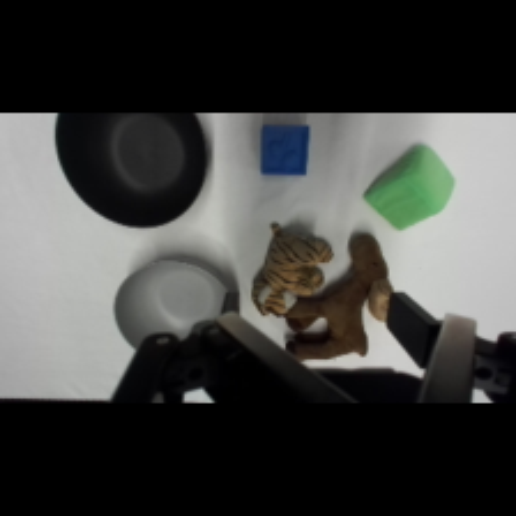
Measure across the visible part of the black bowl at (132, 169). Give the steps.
True span ≈ 16.7 cm
Opposite edges: (65, 170), (203, 170)
Span in the image = 203 - 65 = 138 px
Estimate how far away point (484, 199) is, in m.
0.408
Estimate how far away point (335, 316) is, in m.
0.426
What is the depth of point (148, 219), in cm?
36.8
